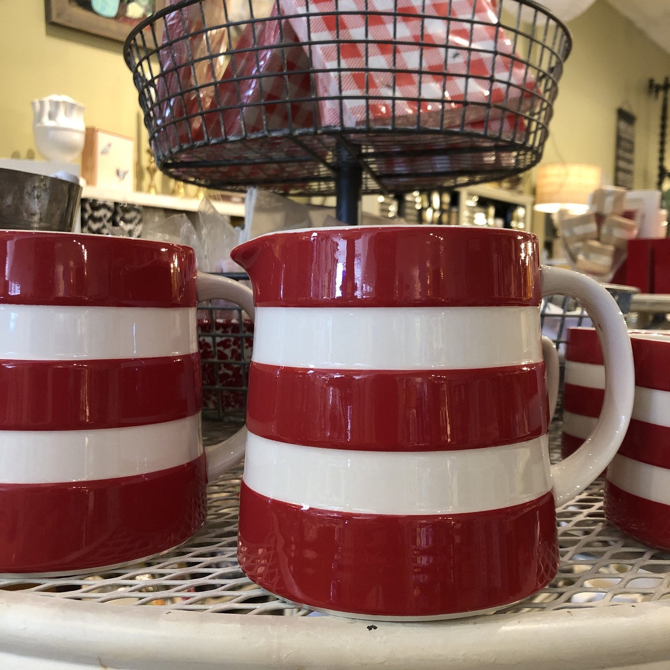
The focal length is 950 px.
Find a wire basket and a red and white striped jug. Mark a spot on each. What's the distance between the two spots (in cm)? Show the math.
Wire basket: at (224, 356), depth: about 54.7 cm
Red and white striped jug: at (409, 418), depth: about 34.9 cm
Offset in the image plane: about 9.3 cm
Depth offset = 54.7 - 34.9 = 19.8 cm
Total distance = sqrt(offset in the image plane^2 + depth offset^2) = sqrt(9.3^2 + 19.8^2) = 21.9 cm
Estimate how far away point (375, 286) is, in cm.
35.1
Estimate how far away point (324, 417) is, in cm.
35.5
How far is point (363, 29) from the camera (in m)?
0.467
